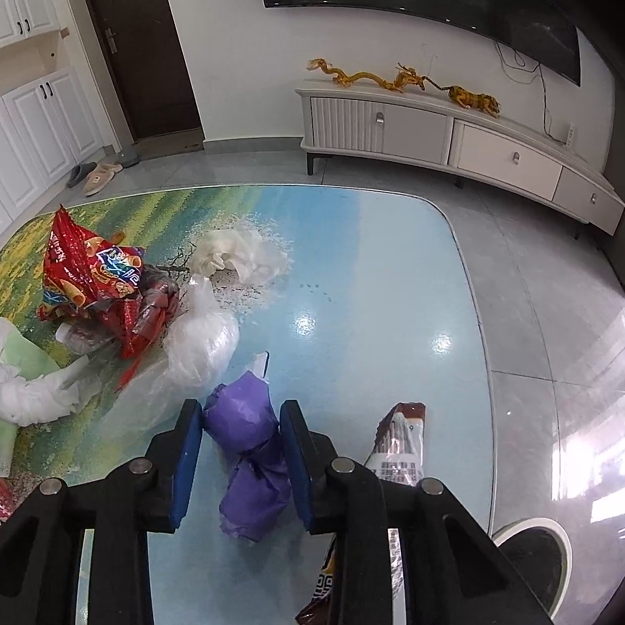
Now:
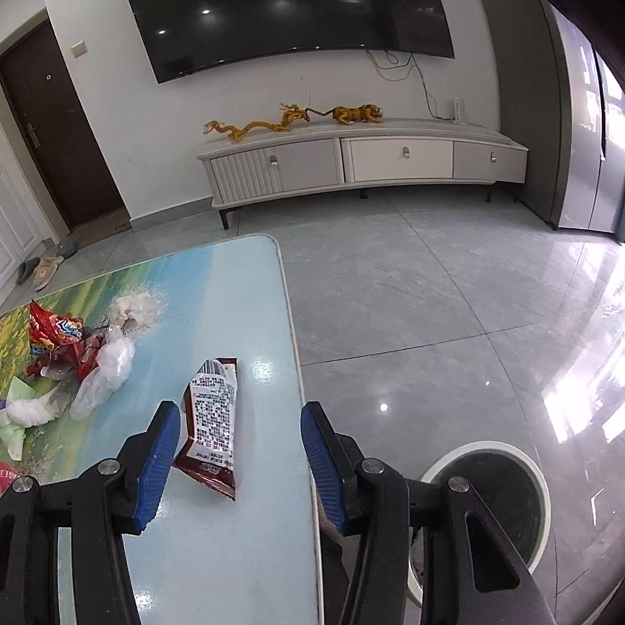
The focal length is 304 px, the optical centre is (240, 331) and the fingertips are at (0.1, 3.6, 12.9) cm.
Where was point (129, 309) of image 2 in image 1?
[230, 253]
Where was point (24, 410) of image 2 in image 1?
[17, 403]
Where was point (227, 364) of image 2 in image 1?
[413, 419]
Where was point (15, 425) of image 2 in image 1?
[1, 421]
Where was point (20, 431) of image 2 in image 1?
[10, 429]
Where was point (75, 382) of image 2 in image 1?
[114, 364]
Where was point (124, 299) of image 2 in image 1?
[223, 235]
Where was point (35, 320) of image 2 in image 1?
[59, 244]
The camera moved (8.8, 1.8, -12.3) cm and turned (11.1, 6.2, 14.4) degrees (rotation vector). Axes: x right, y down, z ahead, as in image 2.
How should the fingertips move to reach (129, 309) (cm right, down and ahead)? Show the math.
In image 1: (230, 253)
Lens distortion: too large to triangulate
Depth ≈ 32.1 cm
Right of the camera ≈ -12.3 cm
Down from the camera ≈ -2.5 cm
Offset = (right, down, depth) - fingertips = (-12.3, -2.5, 32.1) - (0.1, 3.6, 12.9) = (-12.4, -6.1, 19.2) cm
Would closing now pinch that exact spot? no
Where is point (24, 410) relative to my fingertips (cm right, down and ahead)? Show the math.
In image 1: (17, 403)
Lens distortion: large, but it mostly cancels out here
Corrected for the turn = (17, 403) rotated by (-11.1, -6.2, -14.4) degrees = (-24, 549)
Shift in y = 549 - 410 = 139 px
Pixels from centre = 549 - 331 = 218 px
Depth = (focal length × move down - pixels from centre × move ahead) / shift = (304 × 1.8 - 218 × (-12.3)) / 139 = (547.2 - (-2681.4)) / 139 = 3228.6 / 139 = 23.2 cm
Right of the camera ≈ -20.8 cm
Down from the camera ≈ 7.5 cm
Offset = (right, down, depth) - fingertips = (-20.8, 7.5, 23.2) - (0.1, 3.6, 12.9) = (-20.9, 3.9, 10.3) cm
Would closing now pinch that exact spot? no
